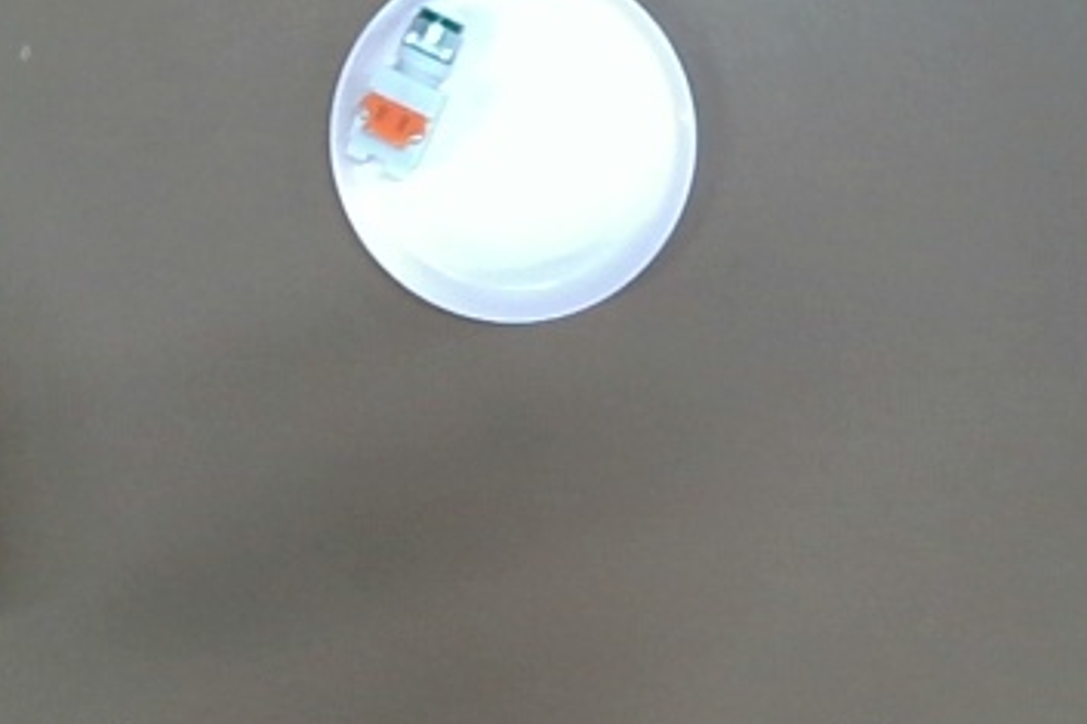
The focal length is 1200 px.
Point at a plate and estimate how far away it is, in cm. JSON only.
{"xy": [540, 201], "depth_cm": 61.8}
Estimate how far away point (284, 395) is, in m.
0.644
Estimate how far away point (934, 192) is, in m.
0.616
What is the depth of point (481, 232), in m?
0.622
